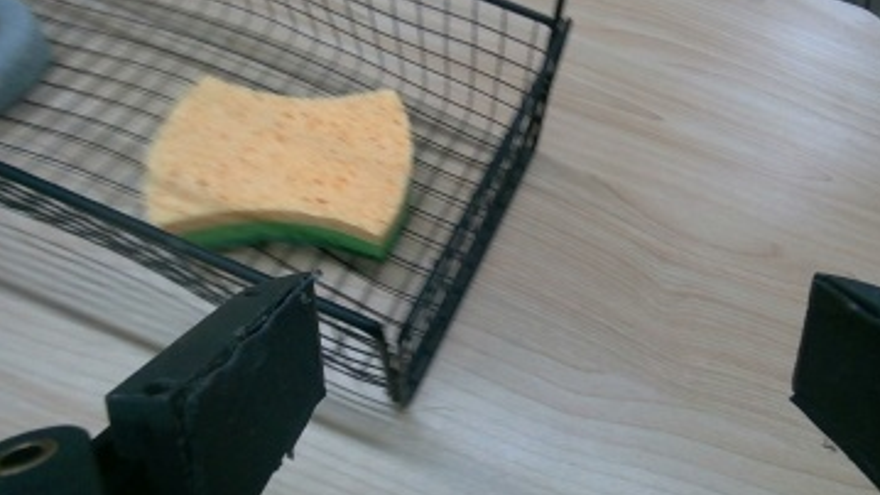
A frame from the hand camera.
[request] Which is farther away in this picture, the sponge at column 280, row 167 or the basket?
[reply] the basket
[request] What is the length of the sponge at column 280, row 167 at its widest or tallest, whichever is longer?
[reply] 0.101 m
